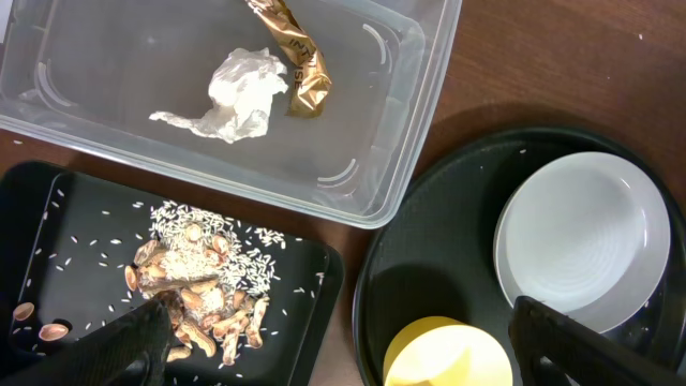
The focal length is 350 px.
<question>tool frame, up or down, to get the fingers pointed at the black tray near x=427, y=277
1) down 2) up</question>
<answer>1</answer>
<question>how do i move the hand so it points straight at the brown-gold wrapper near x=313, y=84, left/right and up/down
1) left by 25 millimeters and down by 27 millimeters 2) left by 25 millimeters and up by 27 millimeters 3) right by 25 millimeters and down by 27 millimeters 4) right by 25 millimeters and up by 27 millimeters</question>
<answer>2</answer>
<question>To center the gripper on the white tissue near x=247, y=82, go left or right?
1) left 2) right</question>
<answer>1</answer>
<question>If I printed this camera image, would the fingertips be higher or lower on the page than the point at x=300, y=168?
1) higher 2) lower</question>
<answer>2</answer>
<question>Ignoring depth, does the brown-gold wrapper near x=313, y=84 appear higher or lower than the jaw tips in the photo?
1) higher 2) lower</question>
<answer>1</answer>
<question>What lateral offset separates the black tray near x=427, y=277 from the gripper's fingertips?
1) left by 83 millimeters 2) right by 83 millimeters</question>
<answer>2</answer>
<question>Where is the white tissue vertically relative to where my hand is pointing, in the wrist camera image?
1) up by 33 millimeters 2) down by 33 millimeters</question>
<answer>1</answer>
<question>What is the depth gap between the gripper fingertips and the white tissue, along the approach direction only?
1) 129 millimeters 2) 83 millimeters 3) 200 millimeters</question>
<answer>3</answer>
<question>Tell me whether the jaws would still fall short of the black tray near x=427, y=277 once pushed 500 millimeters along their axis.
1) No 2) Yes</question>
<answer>1</answer>
